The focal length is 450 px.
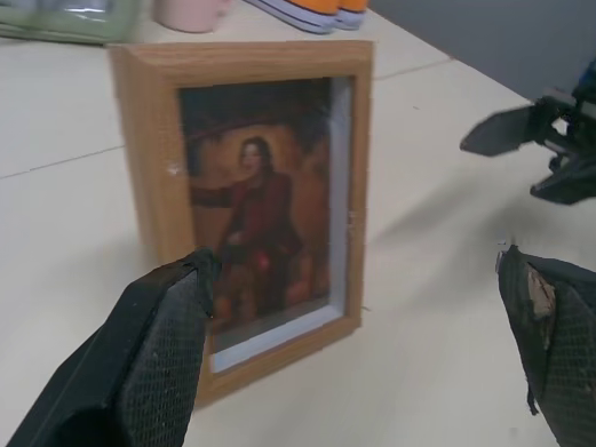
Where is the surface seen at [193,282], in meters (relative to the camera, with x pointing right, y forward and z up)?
(-0.021, 0.093, -0.012)

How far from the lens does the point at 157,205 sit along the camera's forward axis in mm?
171

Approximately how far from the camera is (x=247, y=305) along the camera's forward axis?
0.734 feet

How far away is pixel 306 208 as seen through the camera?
224 millimetres

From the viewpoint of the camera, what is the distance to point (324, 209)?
0.23 m

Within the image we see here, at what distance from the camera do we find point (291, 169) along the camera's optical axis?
0.690 ft

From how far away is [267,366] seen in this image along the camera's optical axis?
241 mm

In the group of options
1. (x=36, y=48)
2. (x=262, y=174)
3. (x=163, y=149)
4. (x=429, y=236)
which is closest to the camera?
(x=163, y=149)

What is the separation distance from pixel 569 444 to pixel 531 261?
0.110 feet

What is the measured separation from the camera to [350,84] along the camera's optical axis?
8.06 inches

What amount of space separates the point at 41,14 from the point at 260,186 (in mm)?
367

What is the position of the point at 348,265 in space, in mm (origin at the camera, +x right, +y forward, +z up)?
(27, 245, -23)

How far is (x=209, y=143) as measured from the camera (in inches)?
7.10

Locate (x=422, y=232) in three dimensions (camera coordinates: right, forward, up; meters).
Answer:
(0.101, 0.362, -0.008)

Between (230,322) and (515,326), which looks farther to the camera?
(230,322)

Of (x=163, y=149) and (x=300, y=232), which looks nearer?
(x=163, y=149)

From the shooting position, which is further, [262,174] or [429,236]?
[429,236]

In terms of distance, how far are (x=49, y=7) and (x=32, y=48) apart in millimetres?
44

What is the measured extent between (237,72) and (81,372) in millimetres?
133

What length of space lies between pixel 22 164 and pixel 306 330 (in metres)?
0.23

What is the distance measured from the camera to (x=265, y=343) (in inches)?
9.31

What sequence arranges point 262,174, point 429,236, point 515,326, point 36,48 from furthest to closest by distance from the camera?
1. point 36,48
2. point 429,236
3. point 262,174
4. point 515,326

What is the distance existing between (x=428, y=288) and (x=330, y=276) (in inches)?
3.91
